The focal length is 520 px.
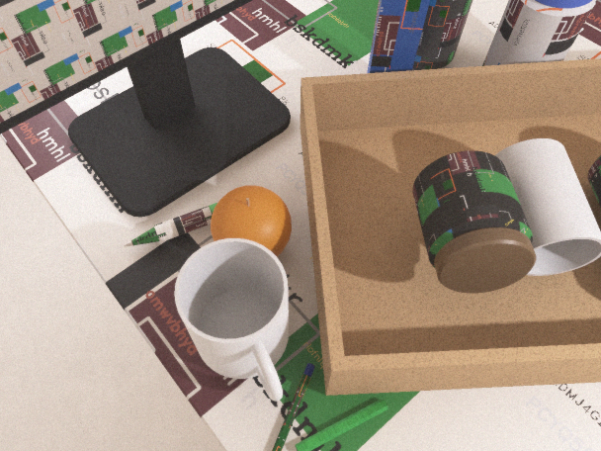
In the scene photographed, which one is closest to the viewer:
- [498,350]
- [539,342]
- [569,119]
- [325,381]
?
[498,350]

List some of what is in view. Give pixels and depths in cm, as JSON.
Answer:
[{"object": "mug", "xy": [553, 206], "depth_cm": 43.7}, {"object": "monitor", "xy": [42, 53], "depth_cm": 41.9}, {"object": "jar", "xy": [472, 223], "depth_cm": 39.6}]

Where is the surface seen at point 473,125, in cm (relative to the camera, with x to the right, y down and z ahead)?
(19.3, -11.2, 60.0)

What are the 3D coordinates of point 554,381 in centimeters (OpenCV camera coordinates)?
(20.7, 12.8, 44.7)

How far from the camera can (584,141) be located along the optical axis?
589 mm

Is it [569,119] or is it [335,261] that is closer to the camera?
[335,261]

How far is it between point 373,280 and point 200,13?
1.006 feet

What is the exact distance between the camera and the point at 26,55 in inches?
16.18

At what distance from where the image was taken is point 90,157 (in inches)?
22.17

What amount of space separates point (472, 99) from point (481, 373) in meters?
0.297

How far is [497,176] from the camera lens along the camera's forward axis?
42.5 centimetres

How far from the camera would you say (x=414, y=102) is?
568 millimetres

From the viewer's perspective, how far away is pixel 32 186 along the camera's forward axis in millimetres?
1421

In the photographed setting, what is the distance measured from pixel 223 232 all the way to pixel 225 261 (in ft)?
0.107

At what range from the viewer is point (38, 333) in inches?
47.37

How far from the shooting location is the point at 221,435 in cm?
42.9

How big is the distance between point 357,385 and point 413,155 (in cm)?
26.6

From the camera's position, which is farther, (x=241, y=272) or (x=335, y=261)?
(x=335, y=261)
